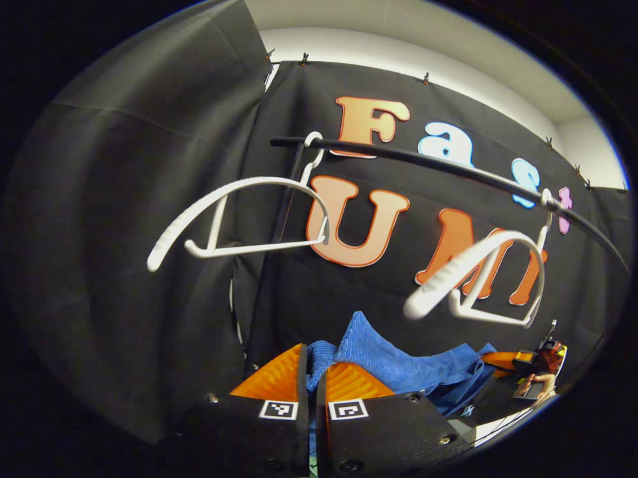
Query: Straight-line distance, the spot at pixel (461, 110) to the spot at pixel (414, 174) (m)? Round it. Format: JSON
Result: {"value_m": 0.45}
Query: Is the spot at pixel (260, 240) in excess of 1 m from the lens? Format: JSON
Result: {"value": false}
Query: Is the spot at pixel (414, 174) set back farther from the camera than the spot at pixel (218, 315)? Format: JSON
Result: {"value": false}
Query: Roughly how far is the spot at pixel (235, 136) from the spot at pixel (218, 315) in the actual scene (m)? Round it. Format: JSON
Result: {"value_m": 0.77}
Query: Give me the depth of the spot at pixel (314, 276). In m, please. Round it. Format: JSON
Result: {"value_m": 0.75}
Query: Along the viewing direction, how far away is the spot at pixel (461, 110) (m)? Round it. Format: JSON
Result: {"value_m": 0.56}
